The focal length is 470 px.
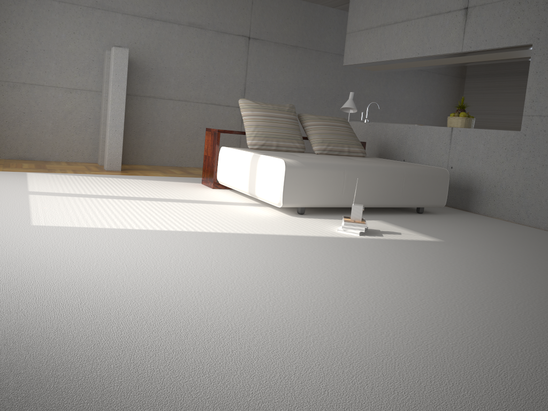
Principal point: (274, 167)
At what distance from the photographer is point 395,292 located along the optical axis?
2488 mm

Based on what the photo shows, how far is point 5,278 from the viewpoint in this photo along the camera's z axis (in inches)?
86.0

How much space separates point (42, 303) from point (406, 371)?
4.78 ft

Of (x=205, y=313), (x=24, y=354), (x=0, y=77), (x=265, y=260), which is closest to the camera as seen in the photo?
(x=24, y=354)

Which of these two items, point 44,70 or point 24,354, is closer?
point 24,354

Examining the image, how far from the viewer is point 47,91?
6.86 meters

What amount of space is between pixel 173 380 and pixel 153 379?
59 mm

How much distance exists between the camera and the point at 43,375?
1424 mm

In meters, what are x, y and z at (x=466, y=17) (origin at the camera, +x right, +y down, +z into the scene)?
(2.41, -1.88, 5.92)

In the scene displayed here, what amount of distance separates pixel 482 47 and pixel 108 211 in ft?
15.2

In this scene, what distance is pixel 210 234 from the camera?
134 inches

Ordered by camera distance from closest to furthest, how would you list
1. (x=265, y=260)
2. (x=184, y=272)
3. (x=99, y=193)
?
(x=184, y=272) → (x=265, y=260) → (x=99, y=193)

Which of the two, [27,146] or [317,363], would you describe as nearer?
[317,363]

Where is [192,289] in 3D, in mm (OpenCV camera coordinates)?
(-391, 583, 2267)

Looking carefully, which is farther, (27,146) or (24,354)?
(27,146)

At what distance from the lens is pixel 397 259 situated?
10.5ft

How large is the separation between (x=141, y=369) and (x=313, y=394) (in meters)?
0.55

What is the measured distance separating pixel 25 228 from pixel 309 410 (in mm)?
2453

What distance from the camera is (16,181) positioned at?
4.91 meters

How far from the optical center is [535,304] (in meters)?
2.52

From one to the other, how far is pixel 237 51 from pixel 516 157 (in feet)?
15.7

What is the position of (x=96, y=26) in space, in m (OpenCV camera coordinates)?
(-2.65, -2.11, 7.07)

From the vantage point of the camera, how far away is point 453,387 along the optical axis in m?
1.58
